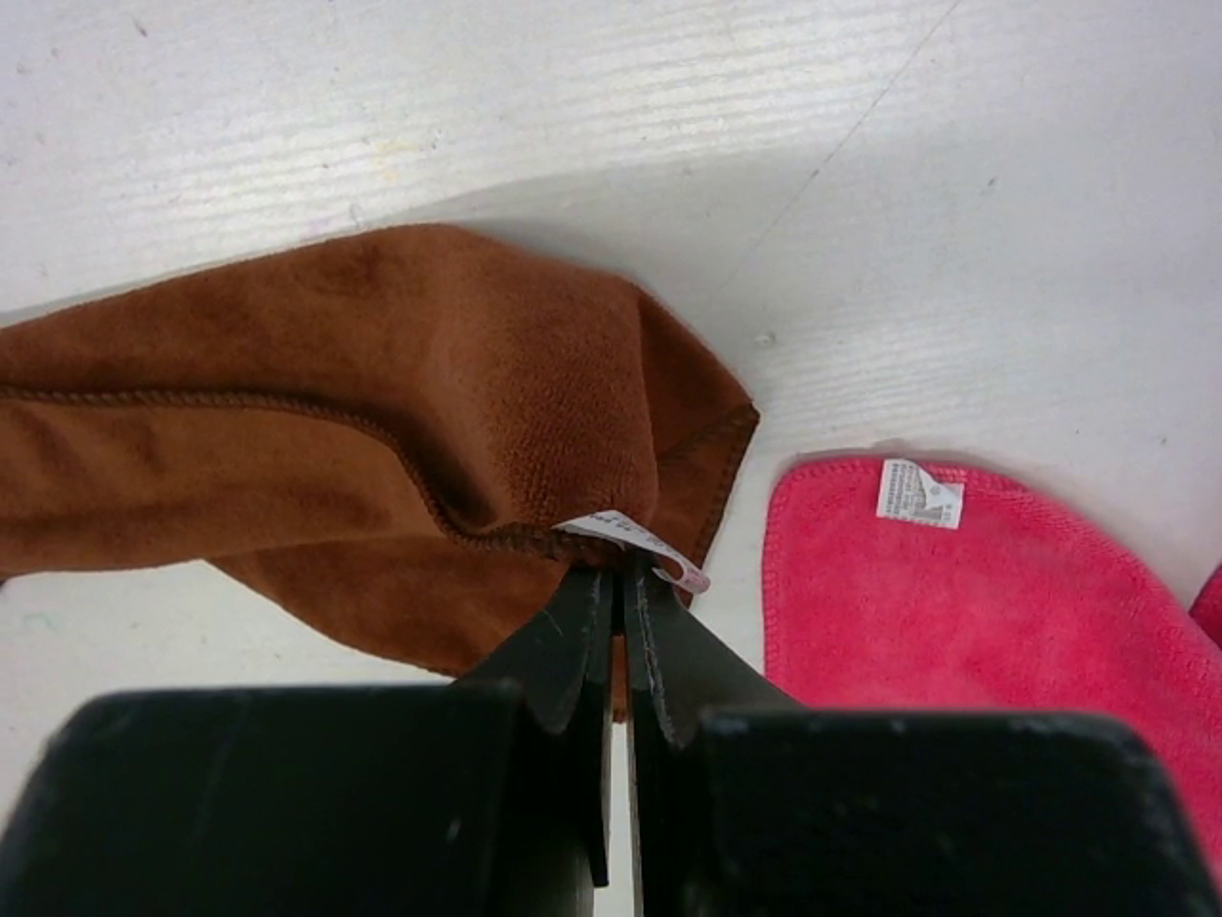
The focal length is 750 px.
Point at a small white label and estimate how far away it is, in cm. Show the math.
Pixel: (909, 495)
Endpoints: (882, 487), (962, 500)
Apparent size = sqrt((962 - 882)^2 + (500 - 487)^2) = 81 px
Physical size: about 2.4 cm
Distance from the camera = focal length * physical size / apparent size = 750 * 2.4 / 81 = 22.2 cm
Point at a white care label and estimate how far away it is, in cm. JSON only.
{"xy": [608, 524], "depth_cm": 14.1}
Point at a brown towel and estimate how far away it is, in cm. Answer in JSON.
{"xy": [363, 421], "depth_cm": 23.6}
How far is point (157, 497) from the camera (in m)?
0.26
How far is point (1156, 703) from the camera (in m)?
0.24
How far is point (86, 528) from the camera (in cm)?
26.3
